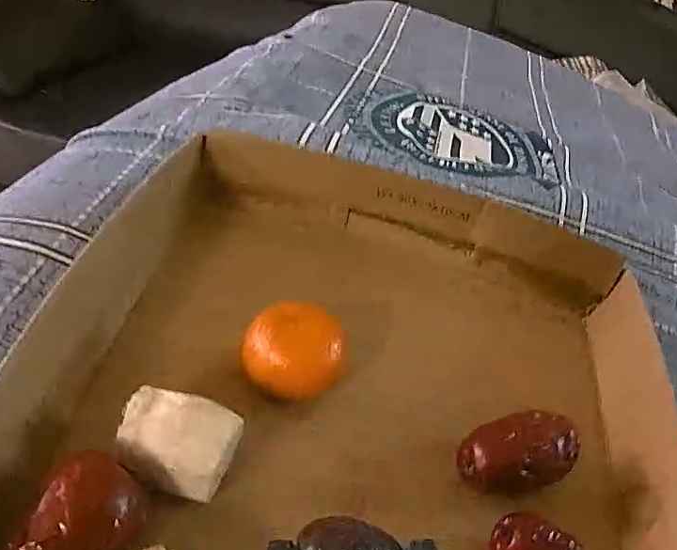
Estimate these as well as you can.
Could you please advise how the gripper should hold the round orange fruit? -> Gently, without squeezing hard
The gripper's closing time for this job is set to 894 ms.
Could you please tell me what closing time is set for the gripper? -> 894 ms
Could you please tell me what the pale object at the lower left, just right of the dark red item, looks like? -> A pale, off-white block
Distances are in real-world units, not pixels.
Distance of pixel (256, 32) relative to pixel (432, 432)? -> Best guess: 129.7 centimeters.
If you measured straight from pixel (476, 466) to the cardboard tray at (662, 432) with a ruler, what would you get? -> It comes to 7.9 centimeters.
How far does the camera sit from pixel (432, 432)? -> The depth is 19.0 centimeters.
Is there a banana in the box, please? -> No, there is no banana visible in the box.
